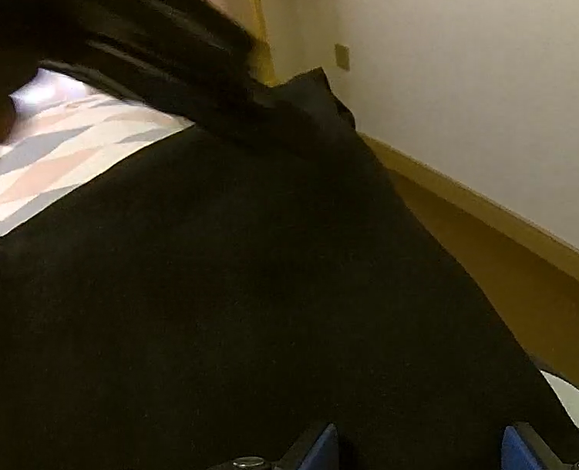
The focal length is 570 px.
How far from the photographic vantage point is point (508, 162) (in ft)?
4.404

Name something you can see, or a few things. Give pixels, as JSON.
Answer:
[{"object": "black garment", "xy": [203, 347]}]

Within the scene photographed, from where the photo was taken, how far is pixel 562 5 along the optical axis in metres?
1.034

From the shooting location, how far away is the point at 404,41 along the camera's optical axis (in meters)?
1.543

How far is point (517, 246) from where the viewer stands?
4.787ft

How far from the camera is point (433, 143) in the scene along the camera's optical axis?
1.589 m

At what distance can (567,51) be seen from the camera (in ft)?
3.492

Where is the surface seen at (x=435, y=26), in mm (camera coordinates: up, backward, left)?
(551, -1408, -353)

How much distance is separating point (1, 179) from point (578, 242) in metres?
1.179

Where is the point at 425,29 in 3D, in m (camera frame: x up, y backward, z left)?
(0.554, -1.447, -0.336)

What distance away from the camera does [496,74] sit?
1278 millimetres

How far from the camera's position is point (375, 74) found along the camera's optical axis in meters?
1.724
